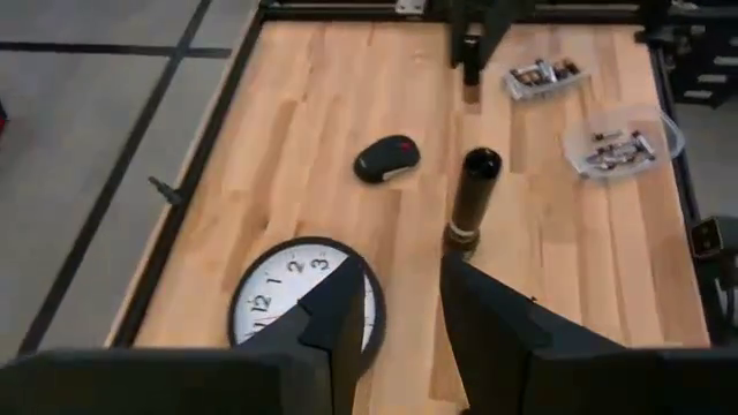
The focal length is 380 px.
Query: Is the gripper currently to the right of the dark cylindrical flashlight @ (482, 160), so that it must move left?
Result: No
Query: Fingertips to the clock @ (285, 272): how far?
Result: Roughly 17.3 in
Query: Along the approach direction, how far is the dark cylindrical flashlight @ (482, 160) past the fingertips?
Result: Roughly 10.2 in
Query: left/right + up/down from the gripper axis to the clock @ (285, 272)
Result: 5.2 in left, 8.0 in down
